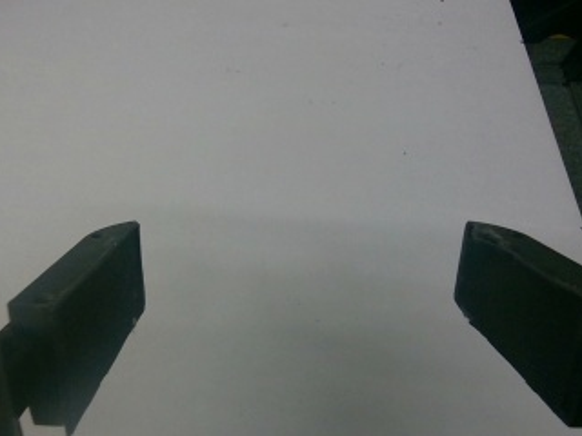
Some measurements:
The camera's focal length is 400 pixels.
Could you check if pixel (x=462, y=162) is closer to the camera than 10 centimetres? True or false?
False
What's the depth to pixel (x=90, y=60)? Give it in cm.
Somewhere near 22.8 centimetres.
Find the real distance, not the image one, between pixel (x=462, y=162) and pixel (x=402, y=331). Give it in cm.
approx 9.0 centimetres
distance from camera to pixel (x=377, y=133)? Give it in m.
Estimated at 0.203 metres.
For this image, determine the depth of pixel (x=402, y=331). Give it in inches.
I'd estimate 6.0 inches.
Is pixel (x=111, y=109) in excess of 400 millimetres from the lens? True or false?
False
